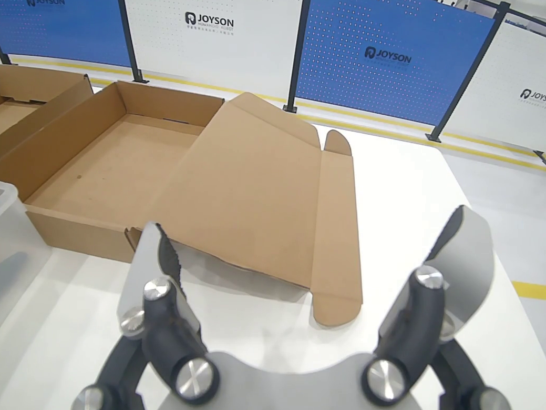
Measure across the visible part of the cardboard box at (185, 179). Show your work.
Physical span ≈ 48.6 cm
Edge pixels: (33, 135), (357, 229)
Apparent span = √((357 - 33)² + (229 - 135)²) = 337 px
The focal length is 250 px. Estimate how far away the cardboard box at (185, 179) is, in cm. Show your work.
Depth = focal length × physical span / apparent span = 250 × 48.6 / 337 = 36.1 cm
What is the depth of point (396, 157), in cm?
54.7
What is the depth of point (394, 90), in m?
2.285
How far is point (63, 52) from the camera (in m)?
2.235
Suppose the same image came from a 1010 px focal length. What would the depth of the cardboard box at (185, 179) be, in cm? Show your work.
Depth = focal length × physical span / apparent span = 1010 × 48.6 / 337 = 145.7 cm
